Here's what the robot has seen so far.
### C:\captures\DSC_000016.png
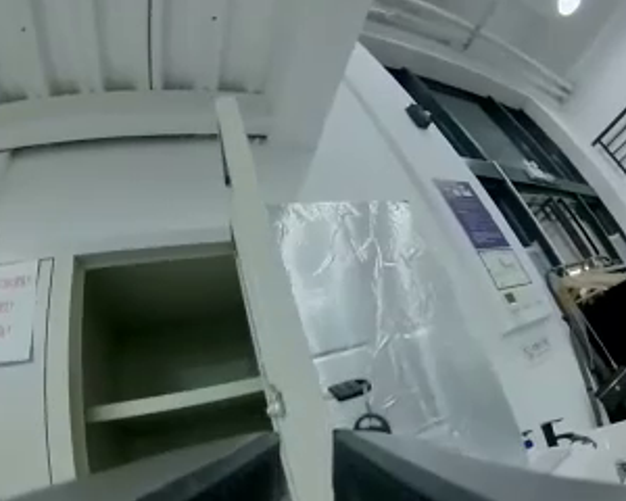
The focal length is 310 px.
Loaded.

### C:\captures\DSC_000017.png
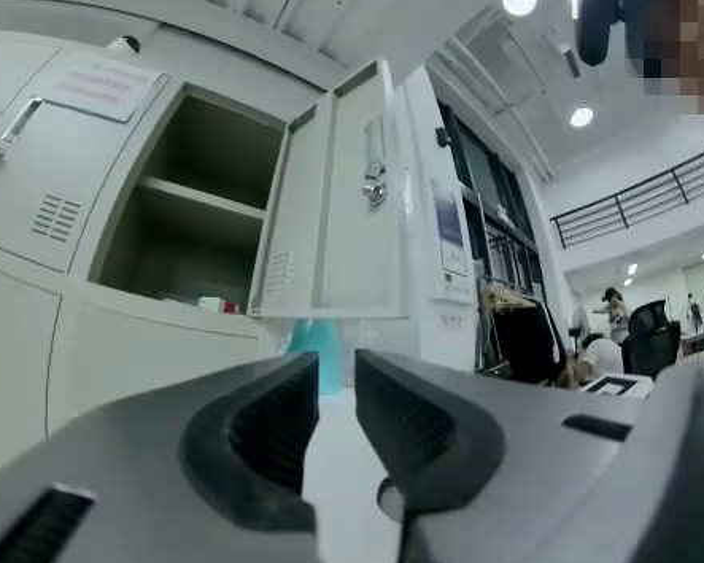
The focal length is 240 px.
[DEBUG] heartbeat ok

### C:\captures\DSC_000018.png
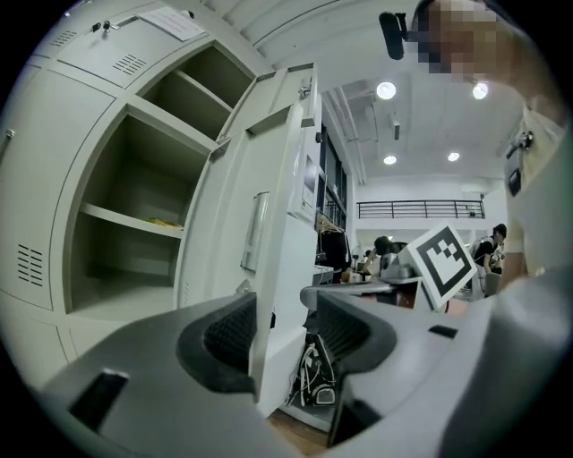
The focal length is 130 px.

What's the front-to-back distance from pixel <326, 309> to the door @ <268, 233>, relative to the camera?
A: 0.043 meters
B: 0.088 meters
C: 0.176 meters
A
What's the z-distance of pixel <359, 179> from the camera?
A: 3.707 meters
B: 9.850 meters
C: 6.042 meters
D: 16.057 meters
C
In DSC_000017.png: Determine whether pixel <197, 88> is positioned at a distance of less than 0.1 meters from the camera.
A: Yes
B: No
B
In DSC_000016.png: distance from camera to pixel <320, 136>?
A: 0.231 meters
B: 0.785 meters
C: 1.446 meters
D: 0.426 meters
C
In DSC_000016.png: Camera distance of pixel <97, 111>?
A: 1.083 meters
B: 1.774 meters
A
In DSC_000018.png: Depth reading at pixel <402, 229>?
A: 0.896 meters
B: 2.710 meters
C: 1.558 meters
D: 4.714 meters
D
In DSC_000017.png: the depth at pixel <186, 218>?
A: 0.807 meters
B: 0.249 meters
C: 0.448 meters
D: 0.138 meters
C
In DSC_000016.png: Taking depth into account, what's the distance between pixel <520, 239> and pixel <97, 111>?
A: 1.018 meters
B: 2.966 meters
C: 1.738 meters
B
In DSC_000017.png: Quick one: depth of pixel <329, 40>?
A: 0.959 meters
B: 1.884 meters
A
